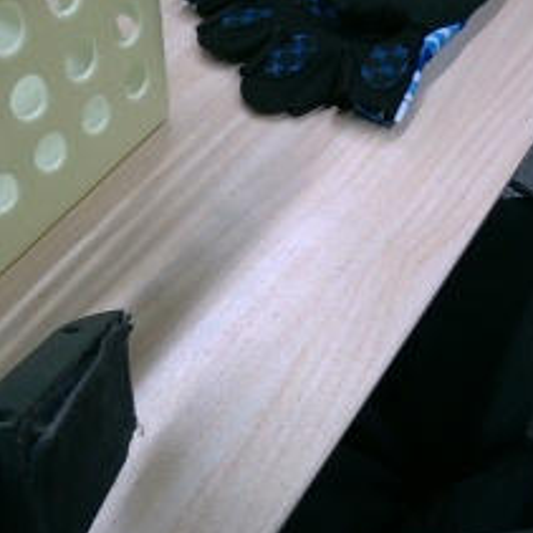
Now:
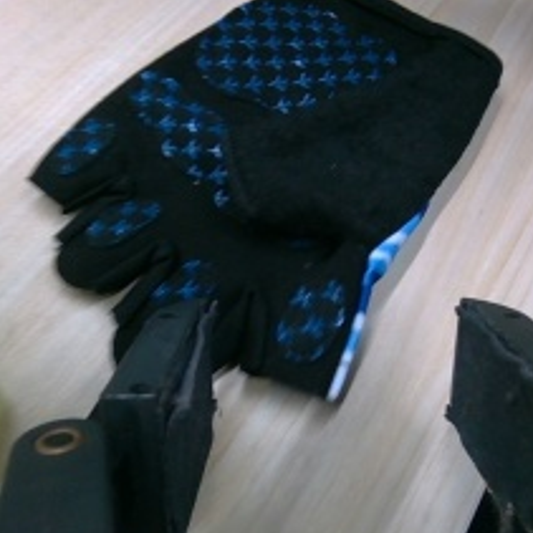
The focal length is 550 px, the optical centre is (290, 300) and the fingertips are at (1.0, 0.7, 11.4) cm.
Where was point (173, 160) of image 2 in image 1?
out of view
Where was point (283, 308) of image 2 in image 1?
[365, 57]
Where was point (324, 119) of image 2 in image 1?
out of view
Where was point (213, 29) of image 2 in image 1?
out of view
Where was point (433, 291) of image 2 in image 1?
[467, 80]
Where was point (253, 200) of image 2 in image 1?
out of view
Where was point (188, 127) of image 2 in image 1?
out of view
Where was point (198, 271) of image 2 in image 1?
[304, 40]
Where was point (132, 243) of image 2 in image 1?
[255, 26]
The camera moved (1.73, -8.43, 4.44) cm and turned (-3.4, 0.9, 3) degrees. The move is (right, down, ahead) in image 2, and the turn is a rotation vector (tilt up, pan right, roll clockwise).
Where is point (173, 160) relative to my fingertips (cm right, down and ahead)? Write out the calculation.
Same point in image 1: out of view, so can't triangulate
Depth ~ 13.6 cm
Right of the camera = (x - centre x) * depth / focal length = (173 - 290) * 13.6 / 550 = -2.9 cm
Down from the camera = (y - centre y) * depth / focal length = (160 - 300) * 13.6 / 550 = -3.5 cm
Offset = (right, down, depth) - fingertips = (-2.9, -3.5, 13.6) - (1.0, 0.7, 11.4) = (-3.9, -4.2, 2.2) cm
Between the fingers? no
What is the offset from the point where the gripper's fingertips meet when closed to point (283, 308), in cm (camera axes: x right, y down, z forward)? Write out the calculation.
Same point in image 1: (365, 57)
Lens distortion: small
With the camera's turn undone = (365, 57) rotated by (3.4, -0.9, -3) degrees = (344, 14)
Shift in y = 14 - 308 = -294 px
Pixels from centre = 14 - 300 = -286 px
Depth = (focal length * move down - pixels from centre * move ahead) / shift = (550 * (-8.43) - (-286) * 4.44) / (-294) = (-4636.5 - (-1269.84)) / (-294) = -3366.66 / (-294) = 11.5 cm
Right of the camera = (x - centre x) * depth / focal length = (283 - 290) * 11.5 / 550 = -0.1 cm
Down from the camera = (y - centre y) * depth / focal length = (308 - 300) * 11.5 / 550 = 0.2 cm
Offset = (right, down, depth) - fingertips = (-0.1, 0.2, 11.5) - (1.0, 0.7, 11.4) = (-1.1, -0.5, 0.1) cm
Between the fingers? yes
